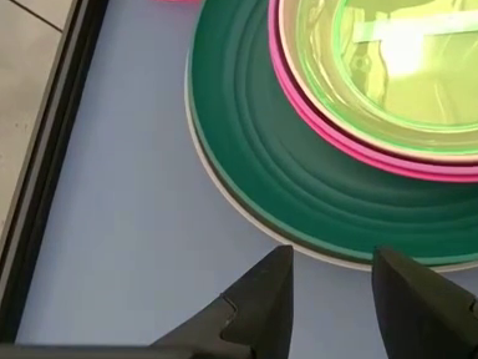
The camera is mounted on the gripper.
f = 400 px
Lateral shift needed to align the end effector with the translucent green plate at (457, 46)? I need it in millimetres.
69 right
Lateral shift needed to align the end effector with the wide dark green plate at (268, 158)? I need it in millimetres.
27 left
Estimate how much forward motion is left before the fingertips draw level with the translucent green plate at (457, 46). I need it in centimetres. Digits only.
11.6
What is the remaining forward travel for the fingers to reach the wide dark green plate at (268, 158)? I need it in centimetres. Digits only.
12.4
